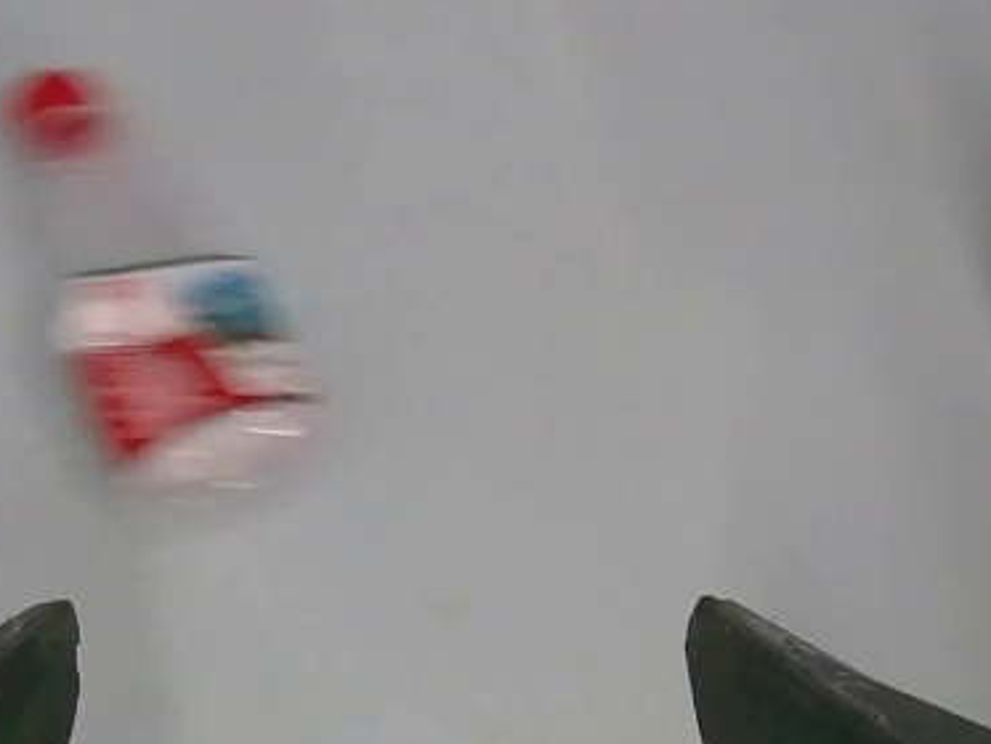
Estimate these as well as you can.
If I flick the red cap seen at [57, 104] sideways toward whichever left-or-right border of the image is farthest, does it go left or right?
right
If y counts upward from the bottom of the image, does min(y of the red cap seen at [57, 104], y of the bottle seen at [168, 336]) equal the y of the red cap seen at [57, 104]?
no
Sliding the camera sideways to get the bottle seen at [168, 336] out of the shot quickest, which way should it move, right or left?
right
